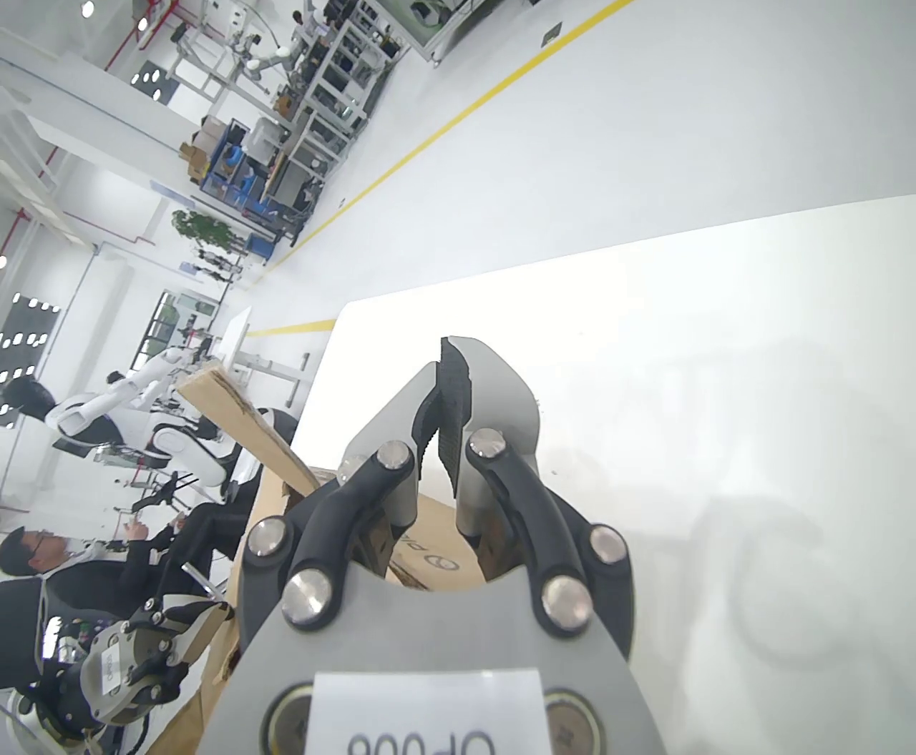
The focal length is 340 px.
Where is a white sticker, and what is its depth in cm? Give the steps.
Position in the image: (109, 656)
Opposite edges: (110, 645), (110, 691)
Size in pixels = 691 - 645 = 46 px
Actual size ≈ 3.5 cm
Distance from the camera = focal length * actual size / size in pixels = 340 * 3.5 / 46 = 25.9 cm
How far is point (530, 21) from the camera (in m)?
1.86
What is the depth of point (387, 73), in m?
4.34
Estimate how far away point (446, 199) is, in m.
1.93
